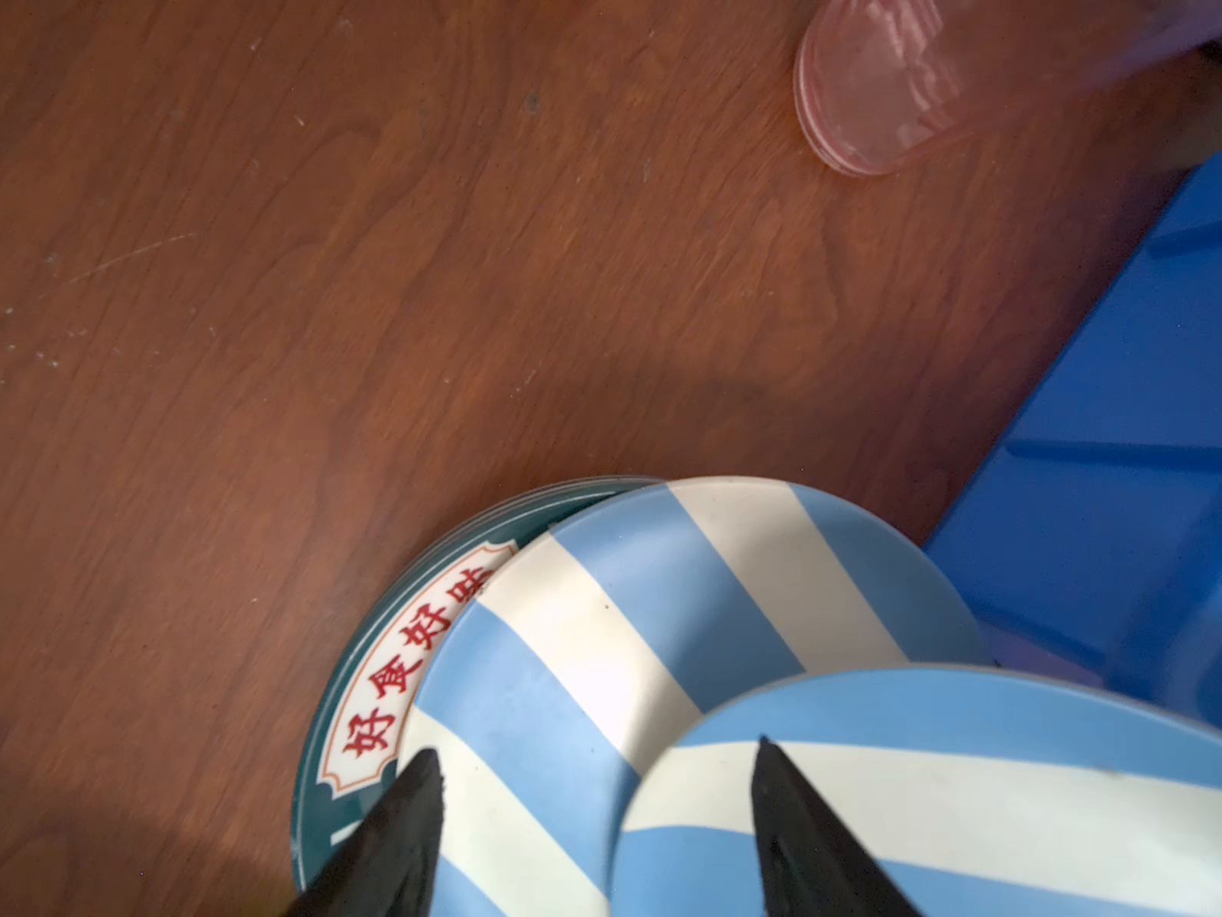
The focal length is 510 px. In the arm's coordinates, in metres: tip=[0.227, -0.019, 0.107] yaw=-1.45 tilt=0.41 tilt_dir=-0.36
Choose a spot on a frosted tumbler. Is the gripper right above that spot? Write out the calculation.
Frosted tumbler: pixel (911, 71)
Going straight down, the gripper lands at: (553, 630)
Error right in the picture: about 0.103 m
Error up in the picture: about 0.154 m
Picture right, in the arm's axes = (cos(yaw), sin(yaw)) = (cos(-1.45), sin(-1.45)) = (0.121, -0.993)
Picture up, in the arm's axes = (-sin(yaw), cos(yaw)) = (0.993, 0.121)
Move = error right * picture right + error up * picture up = 0.103 * (0.121, -0.993) + 0.154 * (0.993, 0.121) = (0.165, -0.084) m
Target = tip + move = (0.227, -0.019) + (0.165, -0.084) = (0.392, -0.103) m
Distance to move = sqrt(0.165^2 + (-0.084)^2) = 0.185 m
Lined up (within 0.02 m)? 0.185 >= 0.02, so no
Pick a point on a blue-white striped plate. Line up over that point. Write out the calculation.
Blue-white striped plate: pixel (712, 587)
Going straight down, the gripper lands at: (553, 630)
Error right in the picture: about 0.049 m
Error up in the picture: about 0.011 m
Picture right, in the arm's axes = (cos(yaw), sin(yaw)) = (cos(-1.45), sin(-1.45)) = (0.121, -0.993)
Picture up, in the arm's axes = (-sin(yaw), cos(yaw)) = (0.993, 0.121)
Move = error right * picture right + error up * picture up = 0.049 * (0.121, -0.993) + 0.011 * (0.993, 0.121) = (0.017, -0.047) m
Target = tip + move = (0.227, -0.019) + (0.017, -0.047) = (0.244, -0.066) m
Distance to move = sqrt(0.017^2 + (-0.047)^2) = 0.050 m
Lined up before moving (within 0.02 m)? 0.050 >= 0.02, so no
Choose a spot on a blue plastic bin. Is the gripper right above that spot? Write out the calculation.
Blue plastic bin: pixel (1140, 536)
Going straight down, the gripper lands at: (553, 630)
Error right in the picture: about 0.160 m
Error up in the picture: about 0.030 m
Picture right, in the arm's axes = (cos(yaw), sin(yaw)) = (cos(-1.45), sin(-1.45)) = (0.121, -0.993)
Picture up, in the arm's axes = (-sin(yaw), cos(yaw)) = (0.993, 0.121)
Move = error right * picture right + error up * picture up = 0.160 * (0.121, -0.993) + 0.030 * (0.993, 0.121) = (0.049, -0.155) m
Target = tip + move = (0.227, -0.019) + (0.049, -0.155) = (0.276, -0.174) m
Distance to move = sqrt(0.049^2 + (-0.155)^2) = 0.163 m
Lined up (within 0.02 m)? 0.163 >= 0.02, so no
